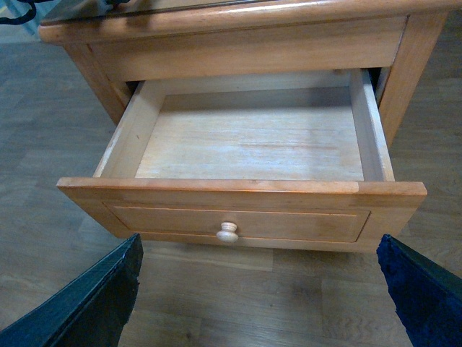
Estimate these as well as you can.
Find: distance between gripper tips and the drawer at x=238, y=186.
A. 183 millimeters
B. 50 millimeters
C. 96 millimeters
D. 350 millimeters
A. 183 millimeters
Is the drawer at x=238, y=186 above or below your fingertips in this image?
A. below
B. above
B. above
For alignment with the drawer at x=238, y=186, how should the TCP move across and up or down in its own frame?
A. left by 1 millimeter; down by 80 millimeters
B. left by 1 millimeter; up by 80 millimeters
A. left by 1 millimeter; down by 80 millimeters
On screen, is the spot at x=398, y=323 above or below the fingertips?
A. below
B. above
A. below
